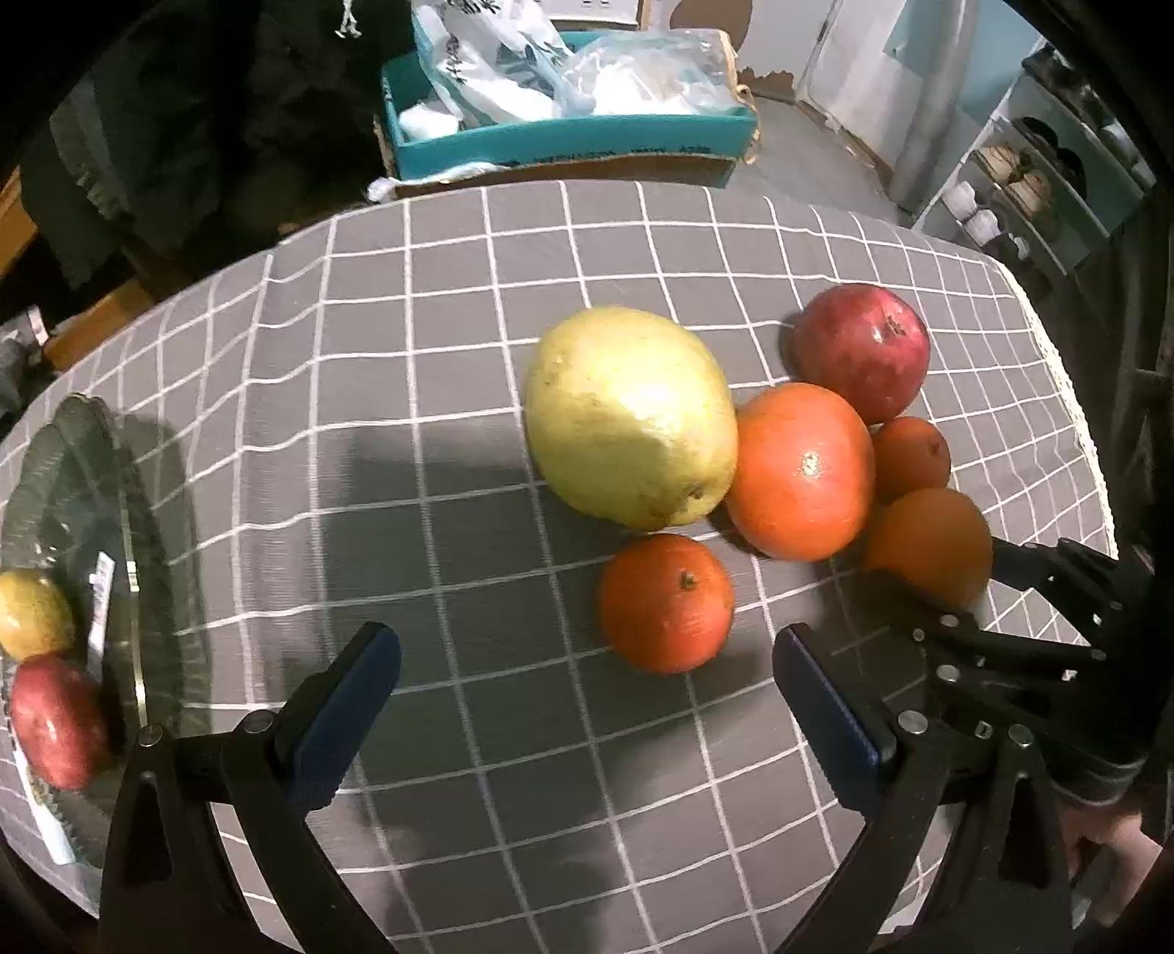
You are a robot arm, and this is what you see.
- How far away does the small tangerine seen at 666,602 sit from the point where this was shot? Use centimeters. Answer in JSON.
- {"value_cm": 13}
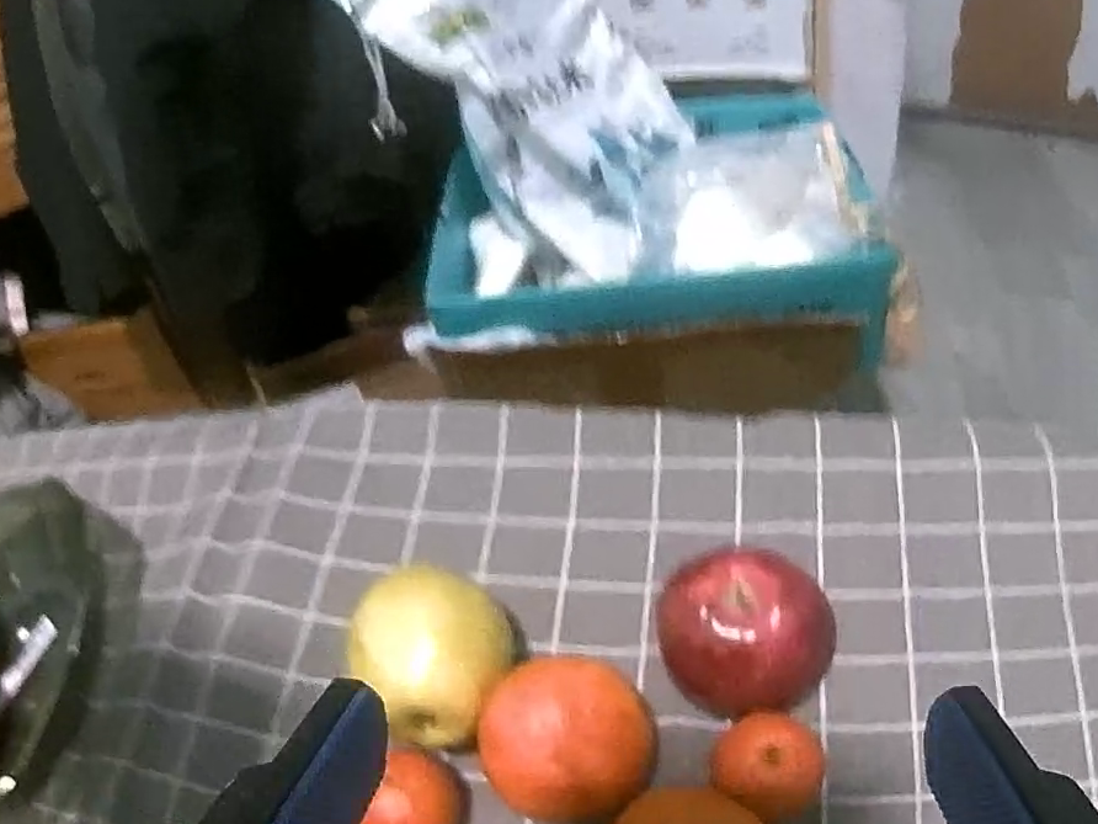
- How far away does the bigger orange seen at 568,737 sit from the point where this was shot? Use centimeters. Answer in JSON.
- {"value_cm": 26}
